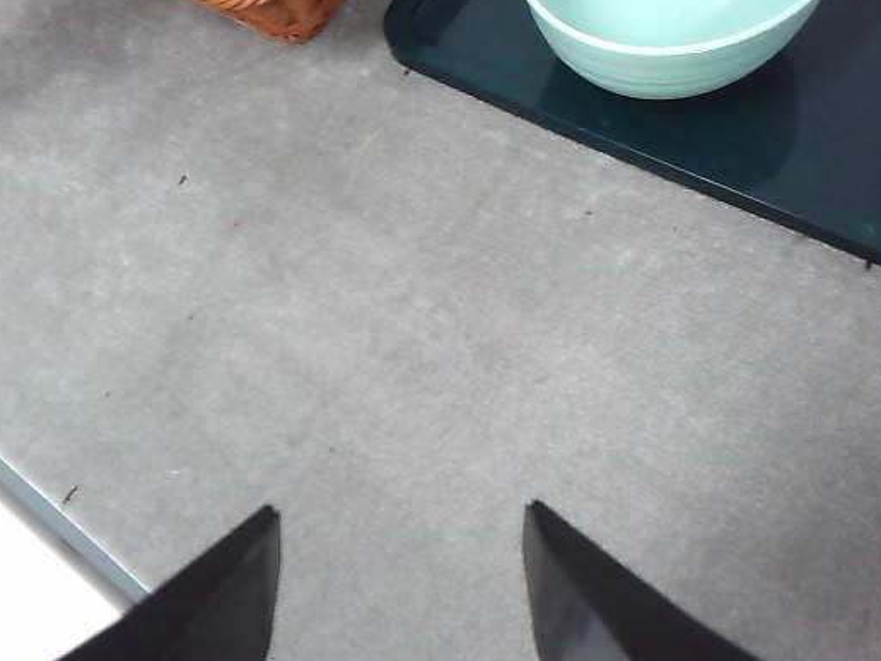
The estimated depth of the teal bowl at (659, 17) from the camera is 0.340 m.
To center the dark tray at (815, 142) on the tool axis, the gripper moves 0.162 m to the right and 0.036 m up.
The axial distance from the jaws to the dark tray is 0.205 m.
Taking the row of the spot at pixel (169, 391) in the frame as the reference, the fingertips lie below it.
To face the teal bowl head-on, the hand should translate 0.115 m to the right and 0.083 m up.
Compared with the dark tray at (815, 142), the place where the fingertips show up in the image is lower.
